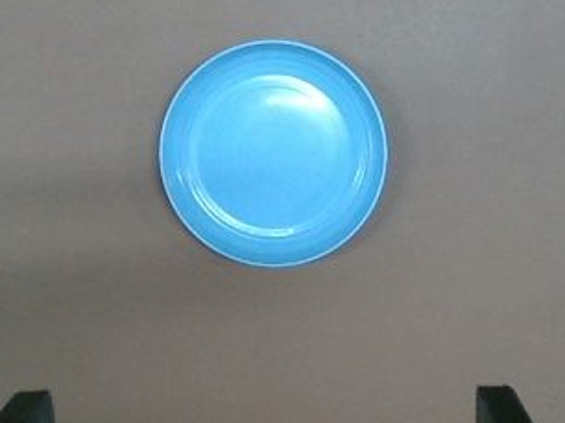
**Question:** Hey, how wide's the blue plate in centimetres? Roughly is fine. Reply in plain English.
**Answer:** Somewhere near 20 cm.

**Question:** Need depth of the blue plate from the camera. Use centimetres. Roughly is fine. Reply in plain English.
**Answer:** I'd estimate 64 cm.

